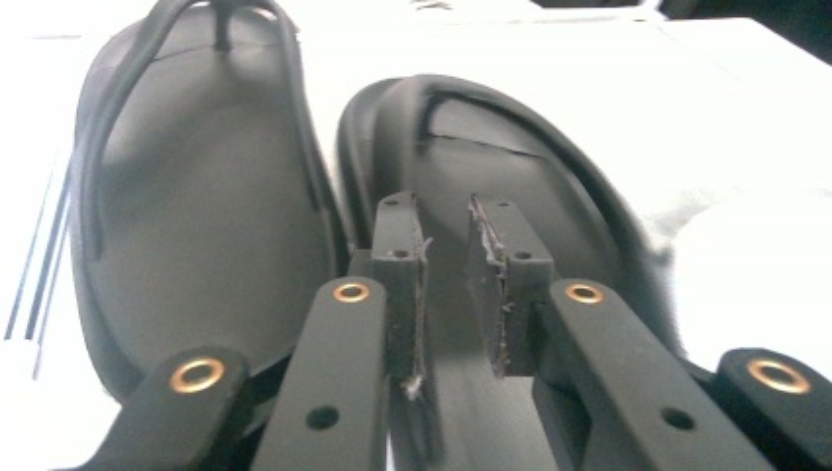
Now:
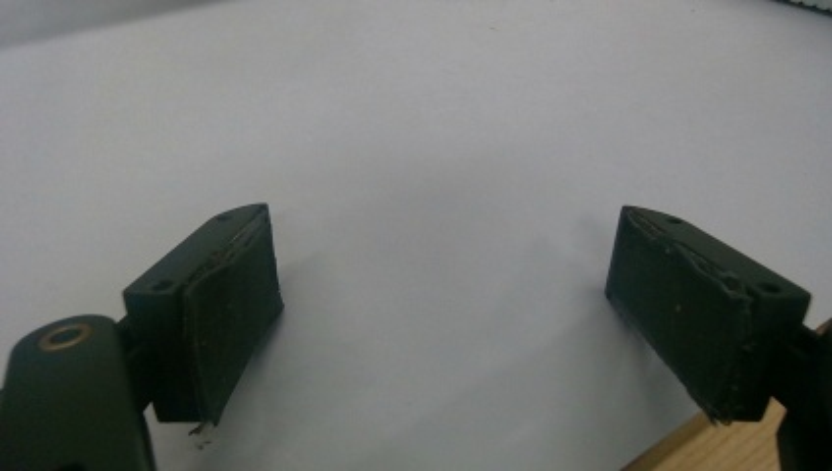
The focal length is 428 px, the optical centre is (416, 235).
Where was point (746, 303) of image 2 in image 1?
on the gripper
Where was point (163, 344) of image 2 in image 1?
on the gripper
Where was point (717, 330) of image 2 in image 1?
on the gripper
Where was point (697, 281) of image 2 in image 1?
on the gripper
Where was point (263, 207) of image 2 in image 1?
on the gripper
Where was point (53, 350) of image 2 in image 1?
on the gripper
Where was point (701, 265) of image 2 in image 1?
on the gripper
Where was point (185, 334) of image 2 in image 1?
on the gripper
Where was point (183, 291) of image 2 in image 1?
on the gripper
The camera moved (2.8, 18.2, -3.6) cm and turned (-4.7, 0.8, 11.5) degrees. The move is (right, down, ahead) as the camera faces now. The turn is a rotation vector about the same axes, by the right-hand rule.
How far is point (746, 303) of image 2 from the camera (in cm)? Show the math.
Same point in image 1: it moves with the camera, so can't triangulate
Depth ≈ 6.0 cm
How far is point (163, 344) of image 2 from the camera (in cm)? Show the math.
Same point in image 1: it moves with the camera, so can't triangulate
Depth ≈ 6.1 cm
